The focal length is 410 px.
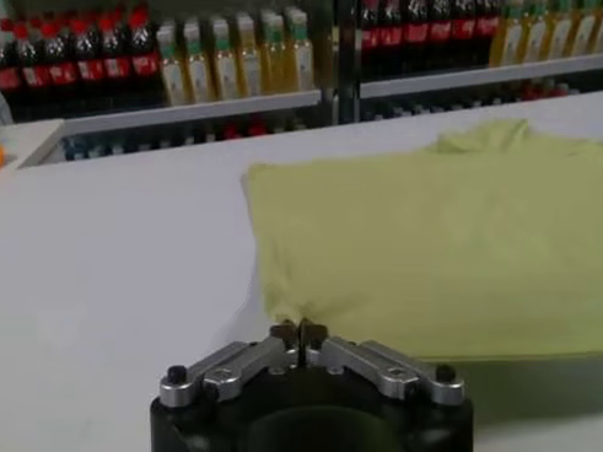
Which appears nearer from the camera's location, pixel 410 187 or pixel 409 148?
pixel 410 187

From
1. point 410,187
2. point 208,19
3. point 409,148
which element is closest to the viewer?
point 410,187

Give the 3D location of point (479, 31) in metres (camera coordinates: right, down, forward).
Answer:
(0.515, -0.564, 1.197)

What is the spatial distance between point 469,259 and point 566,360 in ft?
0.411

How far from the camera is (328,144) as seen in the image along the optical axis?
25.15 inches

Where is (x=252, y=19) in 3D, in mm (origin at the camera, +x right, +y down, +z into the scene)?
(-140, -584, 1128)

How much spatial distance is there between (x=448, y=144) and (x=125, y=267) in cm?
46.9

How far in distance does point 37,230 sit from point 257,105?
0.781 m

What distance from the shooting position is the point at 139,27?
1.018m

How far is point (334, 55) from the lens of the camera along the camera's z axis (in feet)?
3.411

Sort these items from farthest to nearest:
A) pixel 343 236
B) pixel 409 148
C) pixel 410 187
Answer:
pixel 409 148
pixel 410 187
pixel 343 236

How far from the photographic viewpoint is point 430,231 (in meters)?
0.433

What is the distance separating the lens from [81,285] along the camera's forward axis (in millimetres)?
383

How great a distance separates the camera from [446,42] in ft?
3.922

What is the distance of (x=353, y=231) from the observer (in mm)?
439

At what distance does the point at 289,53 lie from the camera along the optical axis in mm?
1124

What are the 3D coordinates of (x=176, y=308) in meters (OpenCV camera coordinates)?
(-0.113, 0.075, 0.356)

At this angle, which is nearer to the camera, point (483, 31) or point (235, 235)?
point (235, 235)

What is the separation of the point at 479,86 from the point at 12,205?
4.892 feet

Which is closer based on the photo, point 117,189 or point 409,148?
point 117,189

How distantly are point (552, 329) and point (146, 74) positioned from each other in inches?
42.54

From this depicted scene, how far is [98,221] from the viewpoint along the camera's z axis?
478mm

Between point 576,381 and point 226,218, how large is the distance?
35.7 centimetres
